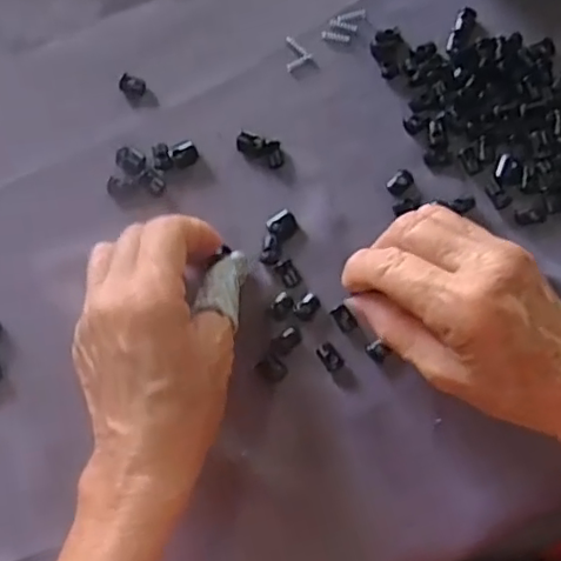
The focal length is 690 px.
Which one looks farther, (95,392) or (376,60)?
(376,60)

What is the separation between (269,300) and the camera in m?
0.359

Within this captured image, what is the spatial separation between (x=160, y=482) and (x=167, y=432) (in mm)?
21

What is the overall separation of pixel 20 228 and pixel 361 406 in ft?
0.669

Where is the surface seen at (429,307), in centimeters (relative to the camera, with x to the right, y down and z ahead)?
(6.2, 1.1, 28.5)

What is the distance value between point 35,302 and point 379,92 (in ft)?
0.715

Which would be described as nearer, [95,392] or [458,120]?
[95,392]

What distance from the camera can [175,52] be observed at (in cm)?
38.3

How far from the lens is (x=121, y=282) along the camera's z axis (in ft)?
0.982

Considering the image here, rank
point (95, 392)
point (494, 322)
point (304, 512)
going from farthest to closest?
1. point (304, 512)
2. point (95, 392)
3. point (494, 322)

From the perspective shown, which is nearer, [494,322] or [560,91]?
[494,322]

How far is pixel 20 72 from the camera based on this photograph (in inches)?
15.10

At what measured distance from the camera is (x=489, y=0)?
0.384m

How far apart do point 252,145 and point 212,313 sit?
0.335ft

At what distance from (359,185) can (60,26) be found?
192 millimetres

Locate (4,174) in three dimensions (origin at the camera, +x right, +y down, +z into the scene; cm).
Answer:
(-15.2, -5.8, 37.5)

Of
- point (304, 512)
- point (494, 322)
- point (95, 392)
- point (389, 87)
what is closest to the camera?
point (494, 322)

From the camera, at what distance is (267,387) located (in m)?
0.351

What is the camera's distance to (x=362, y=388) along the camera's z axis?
13.81 inches

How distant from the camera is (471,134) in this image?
37.2 centimetres

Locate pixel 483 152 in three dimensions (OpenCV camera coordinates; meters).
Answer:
(0.110, -0.070, 0.370)

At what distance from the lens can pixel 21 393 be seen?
0.352 metres

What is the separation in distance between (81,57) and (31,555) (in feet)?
0.863
